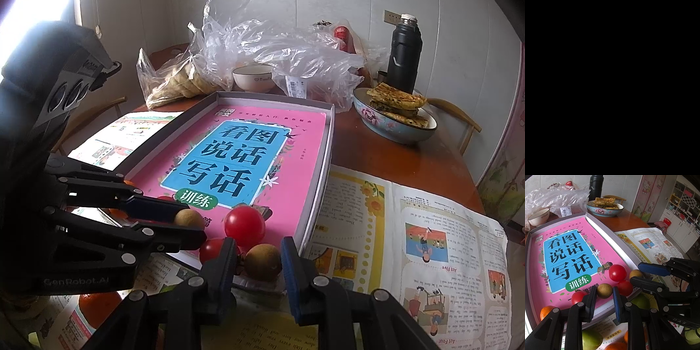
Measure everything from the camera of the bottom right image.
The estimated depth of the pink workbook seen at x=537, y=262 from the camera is 138mm.
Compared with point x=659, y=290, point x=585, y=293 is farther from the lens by 24mm.
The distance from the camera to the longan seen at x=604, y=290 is 111mm.
